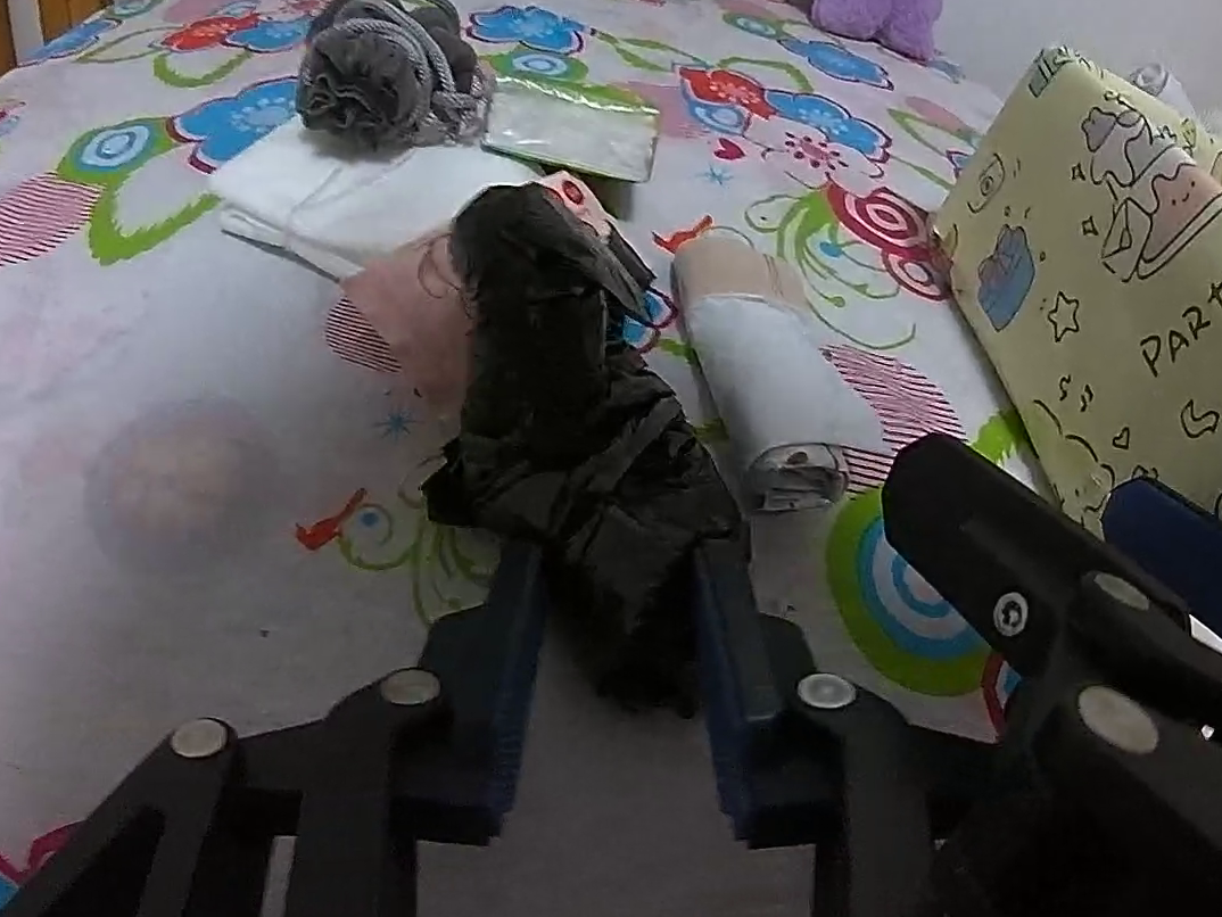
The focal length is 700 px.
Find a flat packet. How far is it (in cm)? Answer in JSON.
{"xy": [575, 133], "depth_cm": 20.0}
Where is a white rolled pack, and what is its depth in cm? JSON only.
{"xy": [774, 378], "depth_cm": 15.8}
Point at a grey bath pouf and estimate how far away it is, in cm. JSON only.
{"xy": [376, 71], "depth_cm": 17.6}
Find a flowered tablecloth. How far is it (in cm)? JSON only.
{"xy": [34, 401], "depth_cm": 13.5}
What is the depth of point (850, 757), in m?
0.07
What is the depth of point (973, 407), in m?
0.20
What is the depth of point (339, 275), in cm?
18.1
